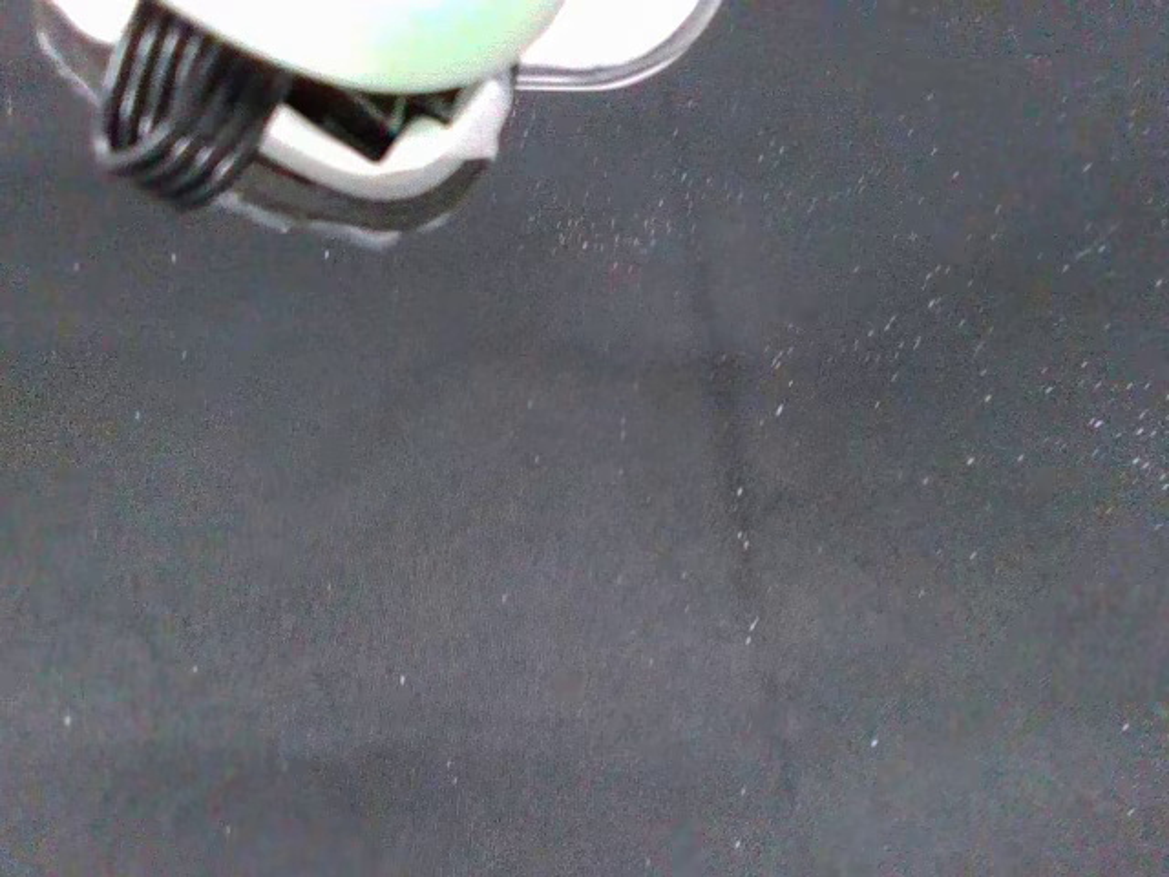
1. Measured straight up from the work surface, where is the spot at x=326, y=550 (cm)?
0.0 cm
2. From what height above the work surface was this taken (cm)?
18.2 cm
